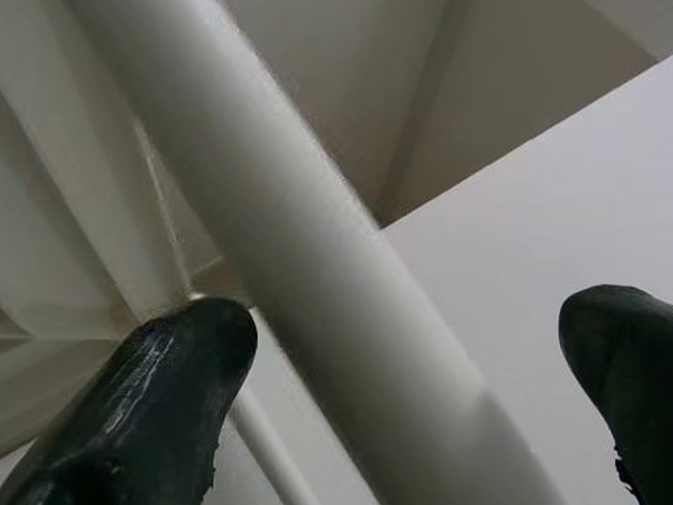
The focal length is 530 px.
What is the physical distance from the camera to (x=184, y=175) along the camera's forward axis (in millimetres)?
103

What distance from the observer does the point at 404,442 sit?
0.085 metres

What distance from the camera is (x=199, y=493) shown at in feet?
0.261

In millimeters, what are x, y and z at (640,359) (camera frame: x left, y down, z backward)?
(-44, 16, -75)

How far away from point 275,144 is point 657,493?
0.082 m

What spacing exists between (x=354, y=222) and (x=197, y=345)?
3.8 cm

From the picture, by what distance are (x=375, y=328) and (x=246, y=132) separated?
0.139 ft

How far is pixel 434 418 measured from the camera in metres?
0.085

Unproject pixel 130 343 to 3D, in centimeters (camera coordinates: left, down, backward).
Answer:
(2.8, 1.2, -7.4)

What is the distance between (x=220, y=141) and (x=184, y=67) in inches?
0.64

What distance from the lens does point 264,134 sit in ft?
0.323

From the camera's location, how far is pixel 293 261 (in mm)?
95

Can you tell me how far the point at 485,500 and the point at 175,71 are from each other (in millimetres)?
92

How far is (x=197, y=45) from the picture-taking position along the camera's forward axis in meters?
0.103

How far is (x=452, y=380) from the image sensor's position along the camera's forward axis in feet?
0.288

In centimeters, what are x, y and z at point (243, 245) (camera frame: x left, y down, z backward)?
(1.7, -0.1, -9.7)

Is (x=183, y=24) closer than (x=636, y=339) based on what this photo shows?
No

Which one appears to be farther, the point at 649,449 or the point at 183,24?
the point at 183,24

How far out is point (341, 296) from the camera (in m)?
0.092
